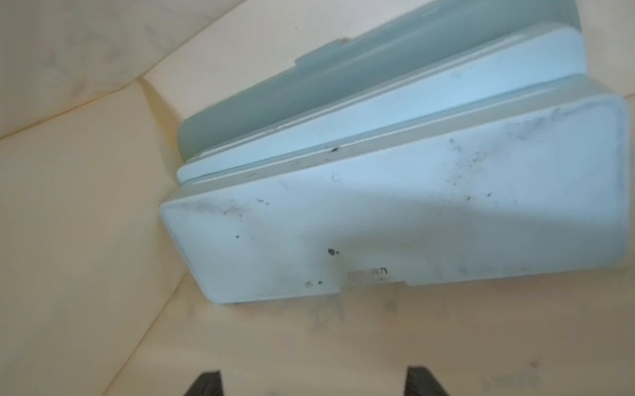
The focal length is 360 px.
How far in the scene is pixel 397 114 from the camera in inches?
5.78

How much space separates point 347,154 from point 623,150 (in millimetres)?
95

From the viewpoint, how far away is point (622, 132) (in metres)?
0.106

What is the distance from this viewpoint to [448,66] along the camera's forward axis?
0.428ft

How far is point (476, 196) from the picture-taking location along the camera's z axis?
0.522 feet

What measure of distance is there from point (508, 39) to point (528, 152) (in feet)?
0.129

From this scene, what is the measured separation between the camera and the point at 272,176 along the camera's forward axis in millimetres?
178

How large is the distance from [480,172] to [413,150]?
0.029m

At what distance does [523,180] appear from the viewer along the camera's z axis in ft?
0.416

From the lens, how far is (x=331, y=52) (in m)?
0.185

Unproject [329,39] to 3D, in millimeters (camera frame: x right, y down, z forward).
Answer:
(6, -76, 184)

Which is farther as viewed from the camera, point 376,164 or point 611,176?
point 376,164

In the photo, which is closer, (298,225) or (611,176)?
(611,176)

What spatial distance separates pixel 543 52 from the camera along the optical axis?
0.121 meters

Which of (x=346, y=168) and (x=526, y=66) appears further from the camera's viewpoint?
(x=346, y=168)

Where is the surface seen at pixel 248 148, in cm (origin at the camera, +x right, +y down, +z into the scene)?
(-3.7, -2.5, 19.3)

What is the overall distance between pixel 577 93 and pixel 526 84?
0.019 meters
